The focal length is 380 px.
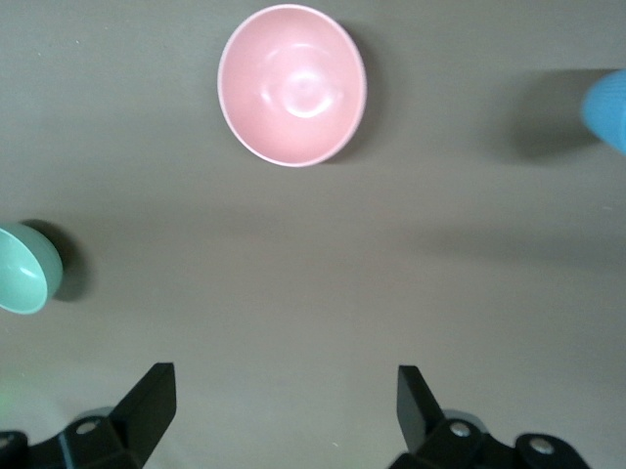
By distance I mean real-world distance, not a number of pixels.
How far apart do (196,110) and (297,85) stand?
12.4 cm

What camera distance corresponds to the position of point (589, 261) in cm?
38.9

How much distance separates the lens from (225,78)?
0.346m

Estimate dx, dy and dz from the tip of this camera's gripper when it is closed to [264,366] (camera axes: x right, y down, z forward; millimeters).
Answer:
(-62, 129, 380)

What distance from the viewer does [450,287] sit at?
1.424 ft

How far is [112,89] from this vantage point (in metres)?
0.428

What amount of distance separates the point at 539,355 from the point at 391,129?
1.045 feet

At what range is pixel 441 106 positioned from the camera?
363 mm

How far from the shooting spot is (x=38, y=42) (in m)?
0.425

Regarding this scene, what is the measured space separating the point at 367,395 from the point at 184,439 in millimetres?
352

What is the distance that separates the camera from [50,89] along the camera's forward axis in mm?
445

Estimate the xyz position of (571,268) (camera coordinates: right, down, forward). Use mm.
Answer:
(271, 34, 396)

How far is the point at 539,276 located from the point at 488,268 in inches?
2.09

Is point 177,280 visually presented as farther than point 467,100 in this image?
Yes

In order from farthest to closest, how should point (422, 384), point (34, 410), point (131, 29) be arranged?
point (34, 410)
point (131, 29)
point (422, 384)

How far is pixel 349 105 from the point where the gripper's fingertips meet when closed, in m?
0.262

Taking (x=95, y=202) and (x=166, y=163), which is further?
(x=95, y=202)

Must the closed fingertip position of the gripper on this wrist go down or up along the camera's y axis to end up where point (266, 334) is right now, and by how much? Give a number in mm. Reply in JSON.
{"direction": "down", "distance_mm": 76}

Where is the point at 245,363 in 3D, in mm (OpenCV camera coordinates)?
(-101, 187, 550)

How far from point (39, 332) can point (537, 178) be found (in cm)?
75.6

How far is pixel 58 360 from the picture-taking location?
25.23 inches

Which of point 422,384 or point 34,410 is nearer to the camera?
point 422,384

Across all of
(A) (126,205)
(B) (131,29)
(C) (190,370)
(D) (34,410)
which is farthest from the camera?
(D) (34,410)

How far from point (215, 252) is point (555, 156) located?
391 millimetres

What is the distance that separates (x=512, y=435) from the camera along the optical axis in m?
0.499

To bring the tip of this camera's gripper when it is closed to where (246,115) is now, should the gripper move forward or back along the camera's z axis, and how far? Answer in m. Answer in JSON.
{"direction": "forward", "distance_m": 0.203}

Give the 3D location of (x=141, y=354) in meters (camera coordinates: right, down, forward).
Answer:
(-0.273, 0.186, 0.590)
